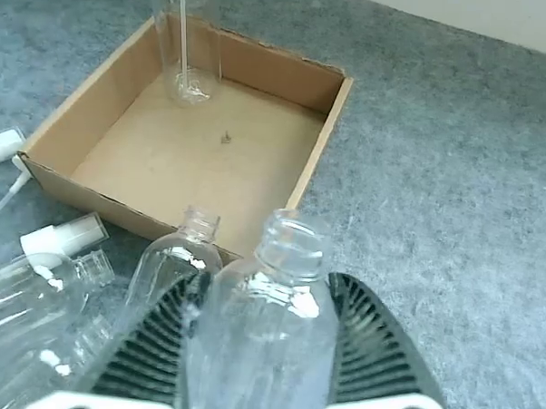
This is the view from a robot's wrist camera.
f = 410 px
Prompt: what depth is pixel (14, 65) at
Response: I'd say 0.320m.

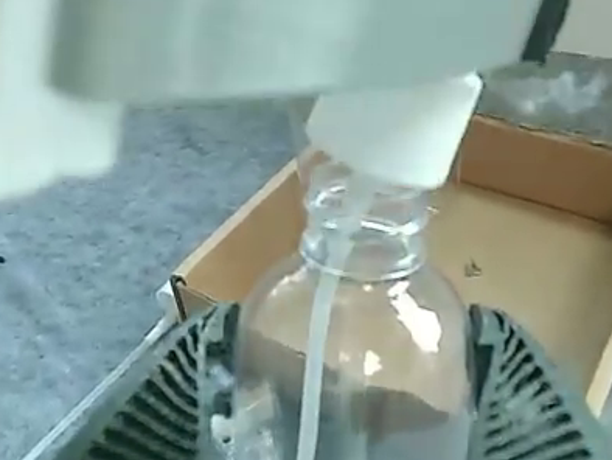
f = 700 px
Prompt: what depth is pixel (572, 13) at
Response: I'd say 0.433m.

